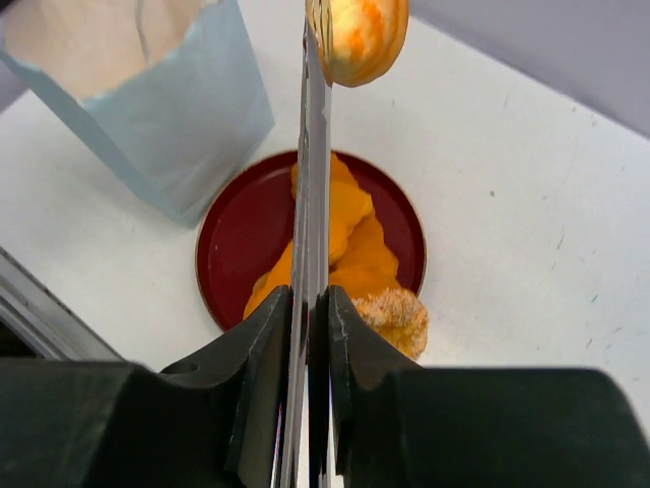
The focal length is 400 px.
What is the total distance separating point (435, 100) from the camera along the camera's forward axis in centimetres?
62.4

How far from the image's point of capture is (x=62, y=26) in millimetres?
388

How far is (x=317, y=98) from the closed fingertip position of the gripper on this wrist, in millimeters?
77

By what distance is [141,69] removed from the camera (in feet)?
1.065

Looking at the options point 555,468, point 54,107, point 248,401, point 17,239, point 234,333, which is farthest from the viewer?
point 17,239

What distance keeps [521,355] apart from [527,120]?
1.167 ft

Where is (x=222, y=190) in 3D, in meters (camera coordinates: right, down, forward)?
(-0.143, -0.083, 0.553)

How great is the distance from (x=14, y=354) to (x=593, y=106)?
906 millimetres

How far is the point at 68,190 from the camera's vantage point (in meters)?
0.593

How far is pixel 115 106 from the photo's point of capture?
1.096 ft

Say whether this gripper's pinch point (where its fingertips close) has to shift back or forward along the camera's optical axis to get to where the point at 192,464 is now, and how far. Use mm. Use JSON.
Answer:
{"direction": "back", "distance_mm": 101}

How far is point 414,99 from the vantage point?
62.6 centimetres

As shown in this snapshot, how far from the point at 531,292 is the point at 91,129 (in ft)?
1.770

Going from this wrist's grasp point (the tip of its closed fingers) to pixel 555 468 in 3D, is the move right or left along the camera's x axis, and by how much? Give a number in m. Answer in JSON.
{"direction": "right", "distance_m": 0.023}

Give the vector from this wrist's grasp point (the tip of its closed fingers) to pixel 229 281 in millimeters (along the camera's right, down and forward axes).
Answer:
(-123, 25, 385)

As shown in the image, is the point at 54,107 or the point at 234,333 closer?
the point at 234,333

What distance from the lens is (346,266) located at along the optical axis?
0.490 metres

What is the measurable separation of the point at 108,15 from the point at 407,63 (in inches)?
17.12

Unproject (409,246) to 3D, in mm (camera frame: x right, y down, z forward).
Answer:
(114, -5, 540)

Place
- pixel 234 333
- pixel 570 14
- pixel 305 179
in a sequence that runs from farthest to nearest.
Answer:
pixel 570 14 > pixel 305 179 > pixel 234 333

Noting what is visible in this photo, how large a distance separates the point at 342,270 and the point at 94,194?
405 mm

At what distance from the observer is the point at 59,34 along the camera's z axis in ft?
1.265

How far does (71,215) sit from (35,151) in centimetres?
13.7

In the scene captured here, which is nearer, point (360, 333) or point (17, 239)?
point (360, 333)

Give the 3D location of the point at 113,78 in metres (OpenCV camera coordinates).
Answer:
(-0.258, -0.208, 0.478)

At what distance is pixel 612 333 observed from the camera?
498 millimetres
